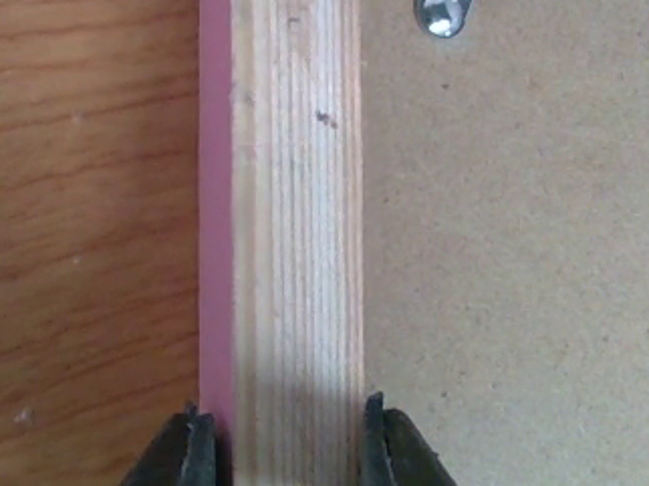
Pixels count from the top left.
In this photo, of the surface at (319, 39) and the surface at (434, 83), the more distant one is the surface at (434, 83).
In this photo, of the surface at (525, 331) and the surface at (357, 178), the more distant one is the surface at (525, 331).
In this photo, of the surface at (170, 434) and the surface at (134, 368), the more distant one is the surface at (134, 368).
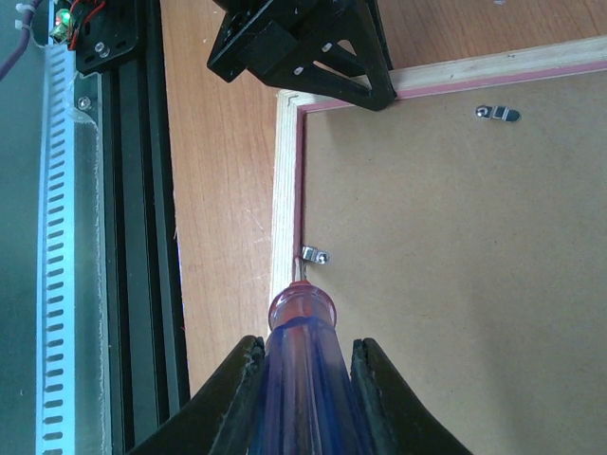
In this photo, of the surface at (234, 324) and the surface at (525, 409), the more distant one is the surface at (234, 324).
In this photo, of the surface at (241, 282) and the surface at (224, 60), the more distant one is the surface at (241, 282).
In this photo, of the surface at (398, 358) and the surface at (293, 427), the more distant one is the surface at (398, 358).
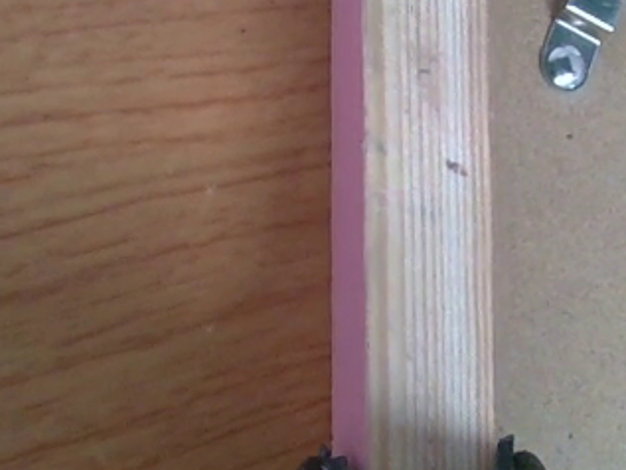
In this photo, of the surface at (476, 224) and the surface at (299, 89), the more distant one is the surface at (299, 89).
